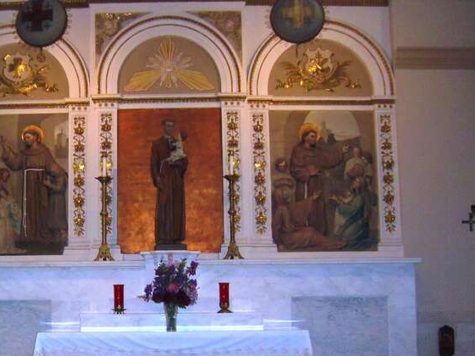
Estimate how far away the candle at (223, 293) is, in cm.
700.9
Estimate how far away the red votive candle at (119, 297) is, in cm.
700.8
